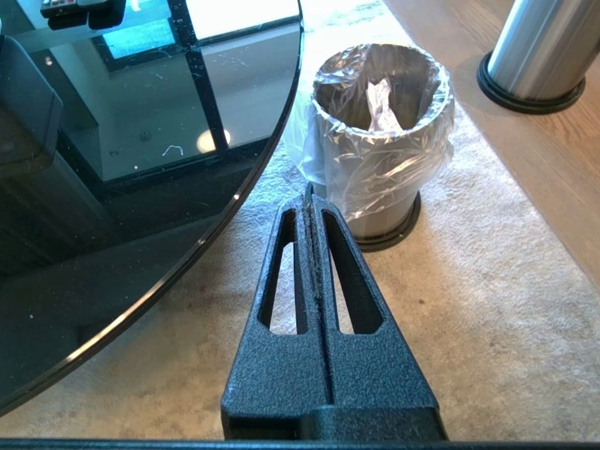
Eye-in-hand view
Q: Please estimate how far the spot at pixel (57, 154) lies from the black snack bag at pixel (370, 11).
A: not in this picture
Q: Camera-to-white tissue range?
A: ~67.7 centimeters
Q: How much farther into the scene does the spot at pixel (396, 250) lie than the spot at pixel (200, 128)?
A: ~40.5 centimeters
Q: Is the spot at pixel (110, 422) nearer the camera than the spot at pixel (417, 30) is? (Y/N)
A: Y
